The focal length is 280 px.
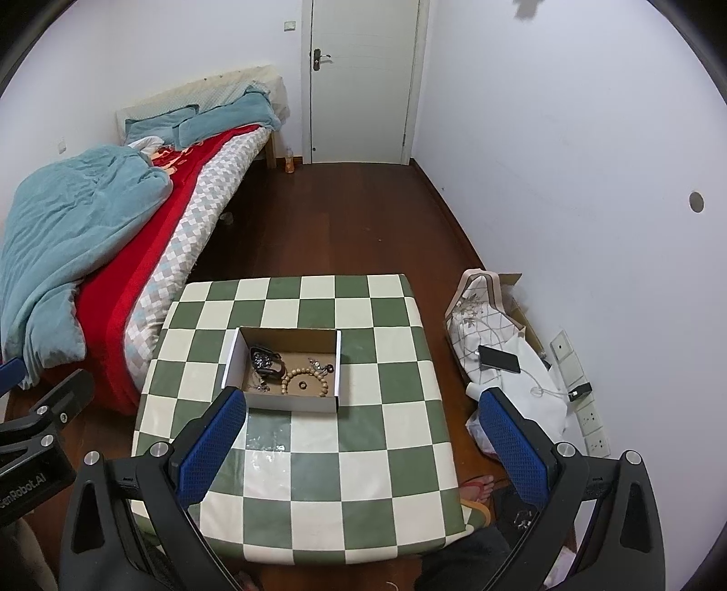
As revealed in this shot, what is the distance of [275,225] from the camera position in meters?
1.509

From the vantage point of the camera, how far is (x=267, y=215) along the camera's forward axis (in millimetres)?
1584

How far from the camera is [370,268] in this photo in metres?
1.316

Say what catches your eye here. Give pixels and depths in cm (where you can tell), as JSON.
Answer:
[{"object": "open cardboard box", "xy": [231, 359], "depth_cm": 40.4}, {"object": "wooden bead bracelet", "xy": [309, 381]}, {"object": "green-and-white checkered table", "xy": [386, 432], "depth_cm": 41.4}, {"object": "bed", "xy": [114, 227]}, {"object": "sandal", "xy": [475, 485], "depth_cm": 67.0}, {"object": "phone", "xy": [498, 358], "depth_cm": 78.3}]

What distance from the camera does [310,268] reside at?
1289 millimetres

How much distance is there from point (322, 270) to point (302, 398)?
958mm

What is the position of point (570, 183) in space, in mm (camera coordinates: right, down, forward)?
(652, -393, 631)

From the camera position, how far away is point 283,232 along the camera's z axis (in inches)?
57.79

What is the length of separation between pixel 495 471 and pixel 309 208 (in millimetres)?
1652

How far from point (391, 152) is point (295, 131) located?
82.7 cm

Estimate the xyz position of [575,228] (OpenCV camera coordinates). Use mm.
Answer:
(653, -245, 647)

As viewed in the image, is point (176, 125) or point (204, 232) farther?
point (176, 125)

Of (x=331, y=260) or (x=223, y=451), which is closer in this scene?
(x=223, y=451)

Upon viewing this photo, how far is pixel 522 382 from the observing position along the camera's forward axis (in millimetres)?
719

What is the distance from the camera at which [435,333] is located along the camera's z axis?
3.597 feet

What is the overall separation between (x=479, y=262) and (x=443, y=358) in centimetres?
57.2

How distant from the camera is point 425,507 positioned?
334 millimetres

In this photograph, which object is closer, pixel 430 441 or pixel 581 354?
pixel 430 441
